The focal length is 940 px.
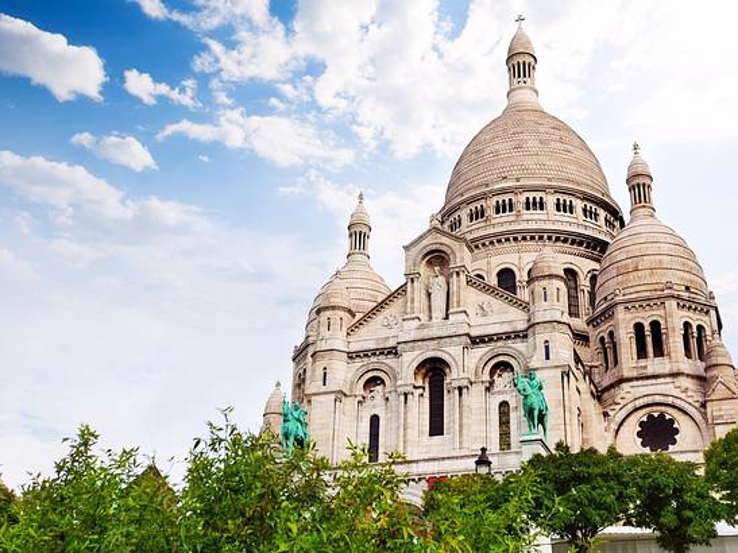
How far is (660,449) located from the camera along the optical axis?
1812 inches

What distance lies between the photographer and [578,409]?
4342 cm

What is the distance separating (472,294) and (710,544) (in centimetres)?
1695

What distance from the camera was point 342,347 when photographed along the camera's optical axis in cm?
4555

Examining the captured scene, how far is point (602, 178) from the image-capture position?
64.9m

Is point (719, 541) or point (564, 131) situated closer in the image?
point (719, 541)

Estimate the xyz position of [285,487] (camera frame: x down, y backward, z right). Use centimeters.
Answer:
(307, -1374, -122)

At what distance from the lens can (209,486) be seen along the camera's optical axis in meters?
13.7

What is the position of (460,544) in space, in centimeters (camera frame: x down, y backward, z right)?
(374, -1321, 128)

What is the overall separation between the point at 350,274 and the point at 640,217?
17.3 m

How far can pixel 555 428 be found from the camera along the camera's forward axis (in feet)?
131

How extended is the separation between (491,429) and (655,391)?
1066 centimetres

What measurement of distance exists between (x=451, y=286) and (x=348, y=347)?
5.80 metres

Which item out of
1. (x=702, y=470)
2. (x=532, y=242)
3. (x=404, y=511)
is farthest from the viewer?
(x=532, y=242)

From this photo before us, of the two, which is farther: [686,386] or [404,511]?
[686,386]

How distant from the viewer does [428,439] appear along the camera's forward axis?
42.1 meters

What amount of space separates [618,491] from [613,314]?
806 inches

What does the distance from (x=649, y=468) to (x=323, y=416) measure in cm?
1705

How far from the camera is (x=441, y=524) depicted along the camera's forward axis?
42.7 feet

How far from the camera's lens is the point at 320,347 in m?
45.8

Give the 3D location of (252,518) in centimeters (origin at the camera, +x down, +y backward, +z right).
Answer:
(344, -1342, -165)

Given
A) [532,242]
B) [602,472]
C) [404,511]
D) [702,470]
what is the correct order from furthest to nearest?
[532,242]
[702,470]
[602,472]
[404,511]
